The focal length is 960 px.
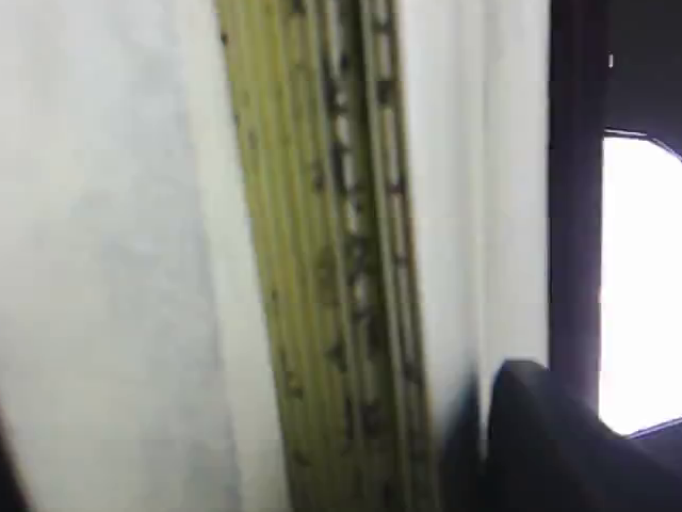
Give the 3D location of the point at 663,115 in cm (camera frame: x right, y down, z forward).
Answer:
(122.4, -53.6, 370.9)

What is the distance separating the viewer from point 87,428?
0.245 feet

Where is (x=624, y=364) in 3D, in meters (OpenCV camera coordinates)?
(0.827, 0.313, 2.880)

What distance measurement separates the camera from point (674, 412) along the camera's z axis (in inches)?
110.22

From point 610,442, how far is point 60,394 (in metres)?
0.06

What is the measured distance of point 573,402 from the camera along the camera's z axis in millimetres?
107

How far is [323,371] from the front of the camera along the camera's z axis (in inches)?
3.72

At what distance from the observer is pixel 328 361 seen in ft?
0.31

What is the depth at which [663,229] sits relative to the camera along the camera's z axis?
3.02 metres

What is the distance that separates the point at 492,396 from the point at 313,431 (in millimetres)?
27

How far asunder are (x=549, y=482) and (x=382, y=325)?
23mm

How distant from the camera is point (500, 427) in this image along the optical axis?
0.366 feet

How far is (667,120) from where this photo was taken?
3.71 metres

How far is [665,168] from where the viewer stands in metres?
3.13

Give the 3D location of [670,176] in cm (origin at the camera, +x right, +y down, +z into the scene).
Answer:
(104.6, -25.5, 311.0)
